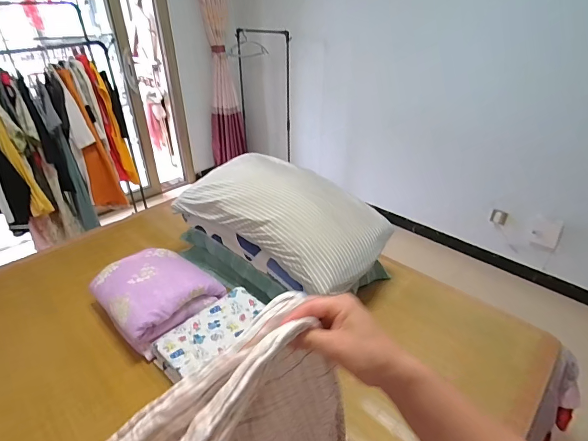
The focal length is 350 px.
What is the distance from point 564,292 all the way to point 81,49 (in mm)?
3328

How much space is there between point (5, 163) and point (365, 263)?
1663 millimetres

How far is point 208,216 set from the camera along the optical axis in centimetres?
123.1

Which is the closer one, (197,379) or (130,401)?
(197,379)

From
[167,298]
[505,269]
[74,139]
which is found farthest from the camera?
[505,269]

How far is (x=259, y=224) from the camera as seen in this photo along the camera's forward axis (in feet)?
3.540

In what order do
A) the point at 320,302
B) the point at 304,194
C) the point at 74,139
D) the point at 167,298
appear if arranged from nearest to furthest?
the point at 320,302, the point at 167,298, the point at 304,194, the point at 74,139

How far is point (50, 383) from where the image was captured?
0.959 meters

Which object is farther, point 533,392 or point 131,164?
point 131,164

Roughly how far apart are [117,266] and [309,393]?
102.1 centimetres

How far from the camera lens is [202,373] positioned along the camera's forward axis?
1.221ft

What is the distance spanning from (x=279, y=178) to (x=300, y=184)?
86 millimetres

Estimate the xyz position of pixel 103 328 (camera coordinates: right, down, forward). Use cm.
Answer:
(-61.1, 34.4, 111.8)

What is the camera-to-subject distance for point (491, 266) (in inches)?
91.65

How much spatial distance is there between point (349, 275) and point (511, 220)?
5.460 feet

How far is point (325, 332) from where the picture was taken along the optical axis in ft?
1.146

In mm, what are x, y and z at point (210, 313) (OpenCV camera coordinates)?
(-268, 297, 1122)

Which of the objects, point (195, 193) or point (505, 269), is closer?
point (195, 193)

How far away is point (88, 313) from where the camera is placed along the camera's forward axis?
1.206 m

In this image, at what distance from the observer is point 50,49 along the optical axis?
75.73 inches

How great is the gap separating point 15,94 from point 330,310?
1.931m

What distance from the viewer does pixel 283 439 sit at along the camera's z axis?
402 mm

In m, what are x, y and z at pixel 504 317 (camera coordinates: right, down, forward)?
(0.673, 0.311, 1.142)
